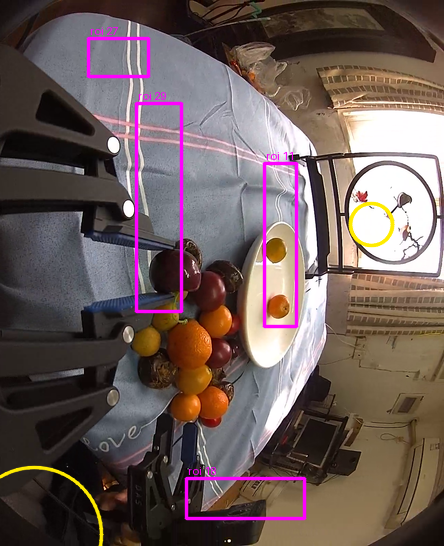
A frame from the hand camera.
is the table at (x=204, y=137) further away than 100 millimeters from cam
Yes
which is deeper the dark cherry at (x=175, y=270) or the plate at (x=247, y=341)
The plate
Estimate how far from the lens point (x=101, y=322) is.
65 millimeters
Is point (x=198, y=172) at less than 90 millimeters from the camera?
No
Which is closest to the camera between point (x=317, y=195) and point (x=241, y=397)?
Point (x=241, y=397)
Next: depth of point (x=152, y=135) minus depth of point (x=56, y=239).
68 millimeters
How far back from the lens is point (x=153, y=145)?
175 millimeters
